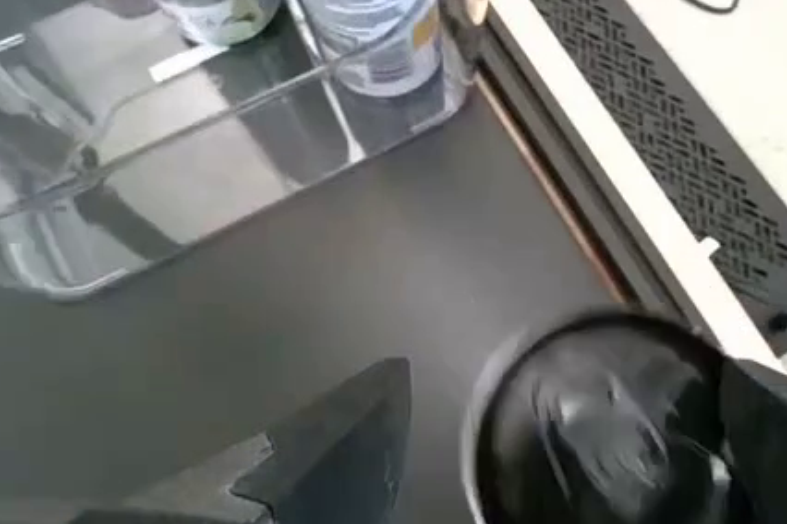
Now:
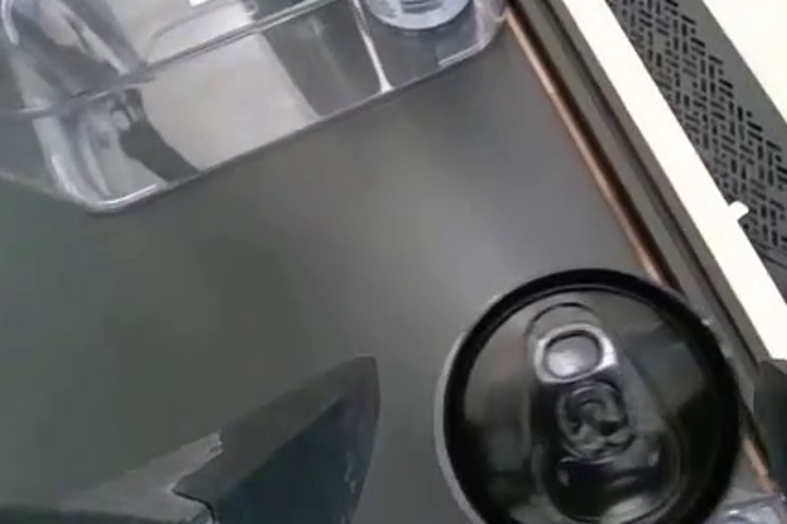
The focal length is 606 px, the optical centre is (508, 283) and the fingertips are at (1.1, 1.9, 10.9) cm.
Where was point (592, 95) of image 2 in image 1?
[562, 148]
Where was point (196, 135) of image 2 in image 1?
[175, 212]
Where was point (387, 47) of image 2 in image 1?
[357, 114]
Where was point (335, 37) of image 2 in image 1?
[305, 109]
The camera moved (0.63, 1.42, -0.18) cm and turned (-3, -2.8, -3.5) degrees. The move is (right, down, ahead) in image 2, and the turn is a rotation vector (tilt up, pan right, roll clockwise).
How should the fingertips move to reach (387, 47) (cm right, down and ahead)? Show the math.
Match in image 1: (357, 114)
Lens distortion: small, but there's too little parallax to triangulate reliably
Depth by eye ≈ 29.2 cm
Right of the camera = (x - centre x) × depth / focal length = (387 - 508) × 29.2 / 606 = -5.8 cm
Down from the camera = (y - centre y) × depth / focal length = (47 - 283) × 29.2 / 606 = -11.4 cm
From the fingertips = (right, down, depth) - fingertips = (-5.8, -11.4, 29.2) - (1.1, 1.9, 10.9) = (-6.9, -13.3, 18.3) cm
Between the fingers? no
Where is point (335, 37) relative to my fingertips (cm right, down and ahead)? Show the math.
Match in image 1: (305, 109)
Lens distortion: small
Without the rotation = (305, 109) rotated by (3, 2.8, 3.5) degrees = (346, 66)
Parallax in y = 66 - 37 = 29 px
Pixels from centre = 66 - 283 = -217 px
Depth = (focal length × move down - pixels from centre × move ahead) / parallax = (606 × 1.42 - (-217) × (-0.18)) / 29 = (860.52 - 39.06) / 29 = 821.46 / 29 = 28.3 cm
Right of the camera ≈ -8.2 cm
Down from the camera ≈ -11.6 cm
From the fingertips = (right, down, depth) - fingertips = (-8.2, -11.6, 28.3) - (1.1, 1.9, 10.9) = (-9.3, -13.5, 17.4) cm
Between the fingers? no
